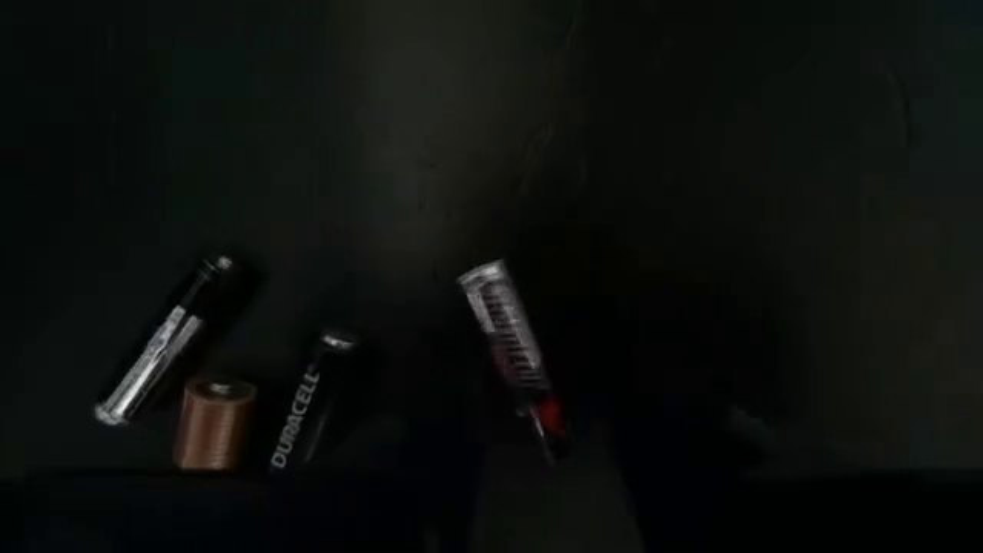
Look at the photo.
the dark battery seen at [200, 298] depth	9.5 centimetres
